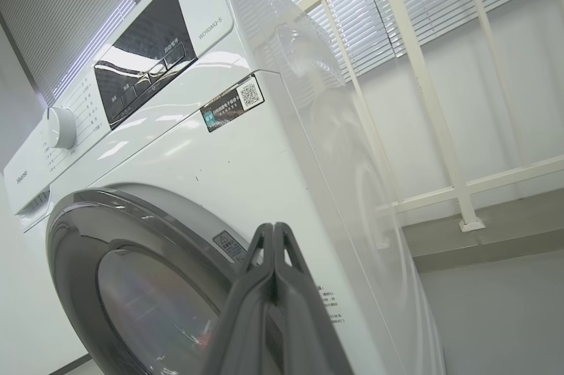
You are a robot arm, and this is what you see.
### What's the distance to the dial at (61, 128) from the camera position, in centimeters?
34.2 cm or so.

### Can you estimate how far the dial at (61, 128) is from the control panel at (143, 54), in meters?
About 0.159 m.

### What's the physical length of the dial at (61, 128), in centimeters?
I make the dial at (61, 128) about 5.2 cm.

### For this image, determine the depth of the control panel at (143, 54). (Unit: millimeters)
283 mm, roughly.

